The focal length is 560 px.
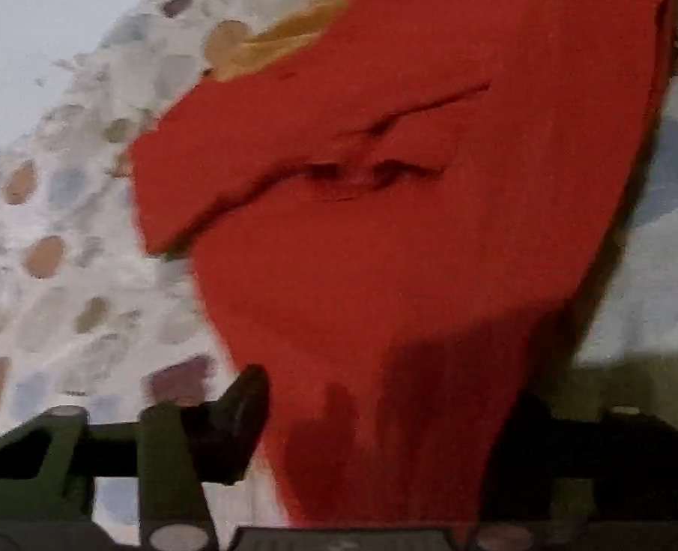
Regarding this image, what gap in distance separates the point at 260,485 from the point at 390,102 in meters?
0.206

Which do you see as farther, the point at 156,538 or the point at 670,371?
the point at 670,371

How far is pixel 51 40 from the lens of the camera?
1.250 meters

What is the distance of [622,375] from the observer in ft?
0.497

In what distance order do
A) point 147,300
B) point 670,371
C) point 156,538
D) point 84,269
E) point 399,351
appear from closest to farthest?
point 156,538, point 670,371, point 399,351, point 147,300, point 84,269

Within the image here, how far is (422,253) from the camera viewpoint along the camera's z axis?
8.66 inches

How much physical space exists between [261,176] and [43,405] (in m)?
0.244

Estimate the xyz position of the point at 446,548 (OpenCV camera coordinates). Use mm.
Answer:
(13, 32, 59)

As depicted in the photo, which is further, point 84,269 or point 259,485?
point 84,269

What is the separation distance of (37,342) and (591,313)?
17.59 inches

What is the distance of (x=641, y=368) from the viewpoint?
148mm

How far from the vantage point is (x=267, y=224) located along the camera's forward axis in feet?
1.005

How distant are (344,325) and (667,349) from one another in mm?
128

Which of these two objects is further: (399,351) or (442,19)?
(442,19)

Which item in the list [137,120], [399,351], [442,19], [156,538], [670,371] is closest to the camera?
[156,538]

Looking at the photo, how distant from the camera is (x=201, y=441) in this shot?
0.361 ft

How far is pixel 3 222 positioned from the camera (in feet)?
1.877

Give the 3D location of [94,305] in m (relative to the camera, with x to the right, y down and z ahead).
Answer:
(-0.201, 0.027, 0.427)

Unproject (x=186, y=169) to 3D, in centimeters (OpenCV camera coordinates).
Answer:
(-12.0, -8.2, 41.8)

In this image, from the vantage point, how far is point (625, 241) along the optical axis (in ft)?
0.573

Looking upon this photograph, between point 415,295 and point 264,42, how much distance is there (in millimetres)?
373

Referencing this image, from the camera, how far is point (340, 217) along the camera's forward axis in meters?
0.270

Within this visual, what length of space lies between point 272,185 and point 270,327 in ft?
0.361
